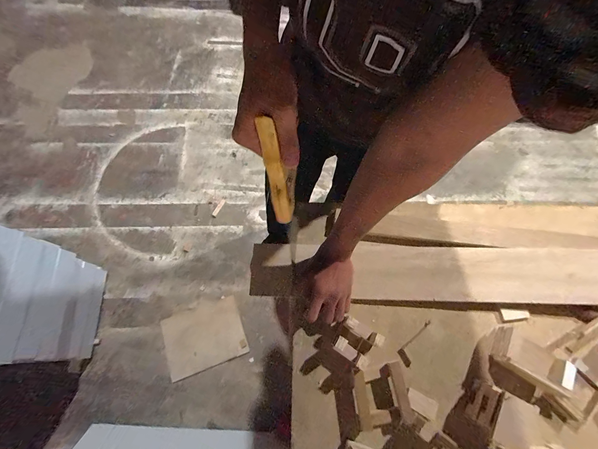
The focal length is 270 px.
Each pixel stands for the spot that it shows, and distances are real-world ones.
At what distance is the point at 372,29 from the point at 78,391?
1.518m

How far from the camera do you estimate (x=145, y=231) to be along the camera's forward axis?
1312mm

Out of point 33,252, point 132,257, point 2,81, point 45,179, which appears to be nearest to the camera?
point 33,252

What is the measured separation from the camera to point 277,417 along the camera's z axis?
993 millimetres

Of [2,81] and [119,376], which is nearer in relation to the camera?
[119,376]

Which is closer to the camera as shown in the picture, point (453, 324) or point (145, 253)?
point (453, 324)

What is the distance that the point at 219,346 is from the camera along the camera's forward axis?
3.770ft

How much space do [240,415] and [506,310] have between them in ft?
3.247

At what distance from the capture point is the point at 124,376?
3.688 feet

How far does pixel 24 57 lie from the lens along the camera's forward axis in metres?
1.753

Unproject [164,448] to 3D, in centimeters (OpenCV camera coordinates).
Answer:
(-49.7, 82.5, 99.7)

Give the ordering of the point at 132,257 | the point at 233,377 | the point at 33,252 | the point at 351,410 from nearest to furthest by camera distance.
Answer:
the point at 351,410
the point at 33,252
the point at 233,377
the point at 132,257

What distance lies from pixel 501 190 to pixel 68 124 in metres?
2.364

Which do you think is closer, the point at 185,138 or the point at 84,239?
the point at 84,239

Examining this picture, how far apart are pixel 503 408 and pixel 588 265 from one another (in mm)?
328

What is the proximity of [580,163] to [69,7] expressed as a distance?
3.196 m

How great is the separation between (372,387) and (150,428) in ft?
3.408

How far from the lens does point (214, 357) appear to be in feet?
3.712

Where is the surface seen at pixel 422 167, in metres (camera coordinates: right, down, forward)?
(0.127, -0.059, 0.278)

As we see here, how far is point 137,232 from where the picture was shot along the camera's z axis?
1305 millimetres

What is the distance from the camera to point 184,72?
64.37 inches

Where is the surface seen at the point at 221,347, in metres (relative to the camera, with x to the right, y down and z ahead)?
(-0.326, 0.523, 1.146)

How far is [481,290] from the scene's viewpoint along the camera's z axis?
49.4cm
